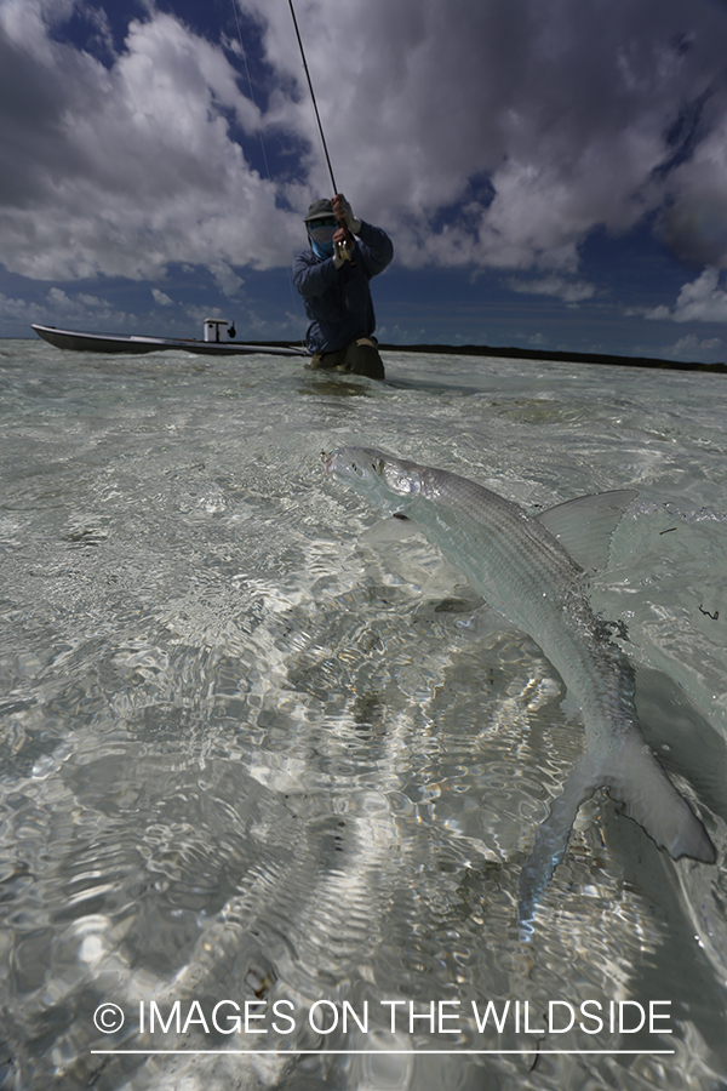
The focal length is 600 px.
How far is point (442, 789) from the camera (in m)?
0.666
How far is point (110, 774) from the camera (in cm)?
64.7
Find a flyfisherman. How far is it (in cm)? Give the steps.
Location: (342, 287)
Opposite edges: (337, 195), (347, 370)
Size in pixels = √((347 − 337)² + (370 − 195)²) = 175 px
Physical size ≈ 105.0 cm
Depth = focal length × physical size / size in pixels = 600 × 105.0 / 175 = 360.0 cm
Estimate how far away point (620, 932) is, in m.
0.543
